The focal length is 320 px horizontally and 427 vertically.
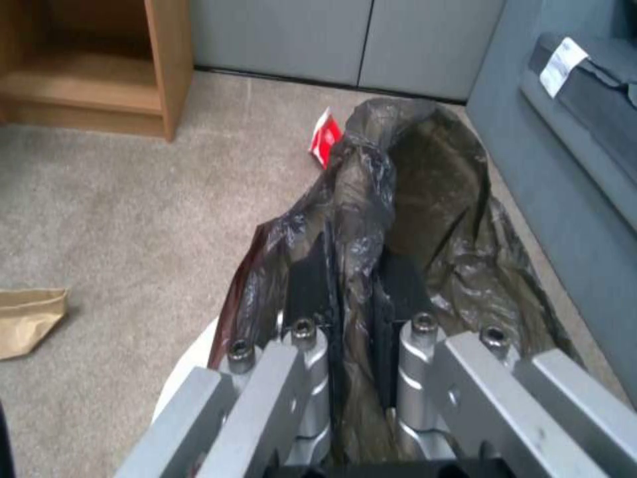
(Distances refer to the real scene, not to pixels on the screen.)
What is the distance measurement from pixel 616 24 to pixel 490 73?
0.303 m

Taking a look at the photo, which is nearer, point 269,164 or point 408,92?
point 269,164

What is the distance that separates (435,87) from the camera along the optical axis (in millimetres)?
1193

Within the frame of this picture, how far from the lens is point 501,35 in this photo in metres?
1.002

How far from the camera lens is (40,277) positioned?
58.3 centimetres

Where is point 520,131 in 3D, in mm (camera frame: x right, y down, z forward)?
(575, -238, 914)

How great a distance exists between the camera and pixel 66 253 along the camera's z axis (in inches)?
24.41

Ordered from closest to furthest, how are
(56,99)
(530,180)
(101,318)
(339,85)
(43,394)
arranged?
(43,394) < (101,318) < (56,99) < (530,180) < (339,85)

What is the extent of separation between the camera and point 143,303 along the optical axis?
0.593 m

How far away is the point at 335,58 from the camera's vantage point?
1.107 metres

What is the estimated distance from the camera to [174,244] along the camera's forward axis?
2.210ft

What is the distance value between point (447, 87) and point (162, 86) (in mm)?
957

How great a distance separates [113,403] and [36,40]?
2.594ft

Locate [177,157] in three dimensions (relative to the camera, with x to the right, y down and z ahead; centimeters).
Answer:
(-35.5, -16.4, 82.3)

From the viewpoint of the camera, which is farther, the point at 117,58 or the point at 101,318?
the point at 117,58

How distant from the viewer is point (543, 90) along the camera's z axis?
2.701 ft

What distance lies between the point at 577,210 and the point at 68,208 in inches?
44.15

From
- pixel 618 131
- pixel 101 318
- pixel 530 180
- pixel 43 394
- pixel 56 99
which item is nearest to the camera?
pixel 43 394

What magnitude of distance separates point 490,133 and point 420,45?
0.322 meters

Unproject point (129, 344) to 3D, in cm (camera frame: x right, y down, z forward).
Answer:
(-31.8, 12.9, 54.6)

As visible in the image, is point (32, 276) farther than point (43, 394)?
Yes

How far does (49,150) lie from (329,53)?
81.5 cm

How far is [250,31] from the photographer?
1025 millimetres
